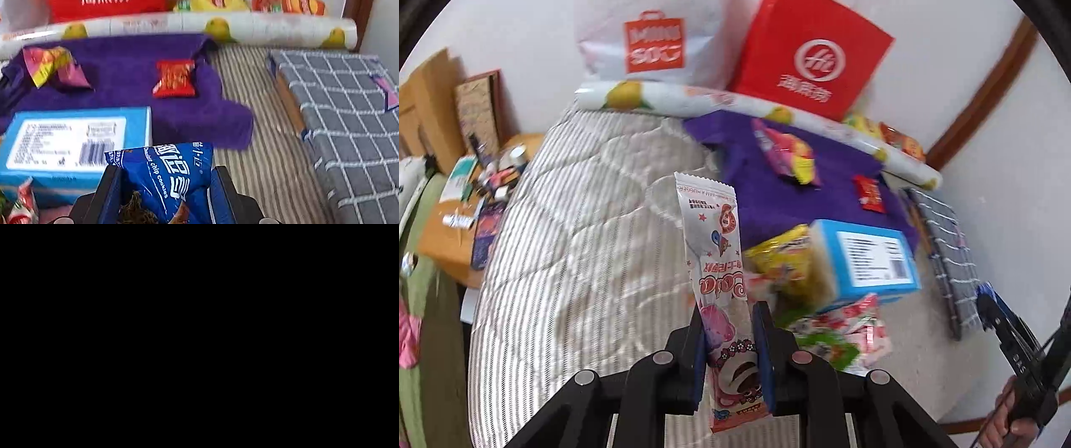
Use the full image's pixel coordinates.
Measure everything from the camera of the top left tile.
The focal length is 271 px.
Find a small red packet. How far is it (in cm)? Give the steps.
Pixel: (176, 78)
Edges: (158, 79), (194, 78)
Size in pixels = √((194 − 158)² + (79 − 78)²) = 36 px
Physical size ≈ 5.1 cm
Distance from the camera = focal length × physical size ÷ size in pixels = 271 × 5.1 ÷ 36 = 38.4 cm
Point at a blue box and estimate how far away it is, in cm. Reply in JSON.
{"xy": [74, 143], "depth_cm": 23.9}
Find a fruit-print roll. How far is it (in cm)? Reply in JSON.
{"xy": [161, 27], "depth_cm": 44.6}
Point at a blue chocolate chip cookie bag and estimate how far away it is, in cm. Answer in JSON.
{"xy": [172, 192], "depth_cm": 10.8}
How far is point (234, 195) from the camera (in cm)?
9.4
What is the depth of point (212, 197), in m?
0.108
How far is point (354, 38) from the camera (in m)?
0.441
